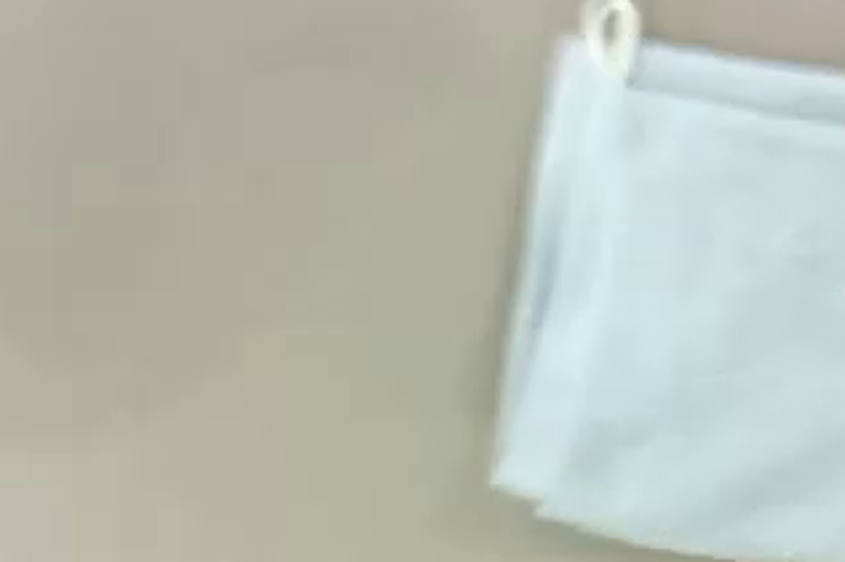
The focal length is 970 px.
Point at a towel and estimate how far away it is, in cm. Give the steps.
Location: (747, 333)
Edges: (706, 554), (792, 64)
Size in the image = √((792 − 706)² + (554 − 64)²) = 497 px
True size ≈ 19.9 cm
Distance from the camera = focal length × true size / size in the image = 970 × 19.9 / 497 = 38.8 cm
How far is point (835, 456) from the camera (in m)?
0.367
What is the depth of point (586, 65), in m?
0.375
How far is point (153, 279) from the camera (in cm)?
41.0
